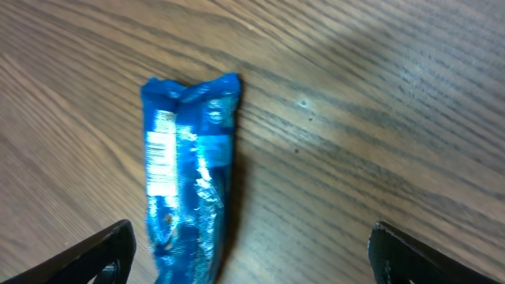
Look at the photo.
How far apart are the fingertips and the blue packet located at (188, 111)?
Roughly 8.0cm
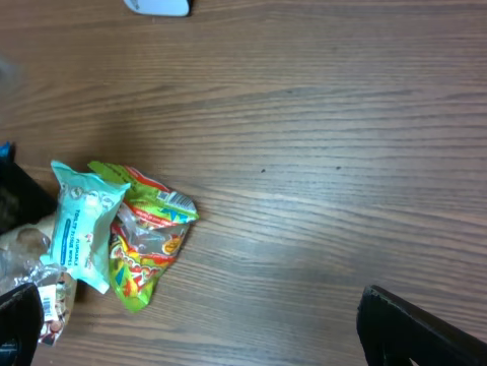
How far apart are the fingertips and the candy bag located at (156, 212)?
Roughly 26.1cm
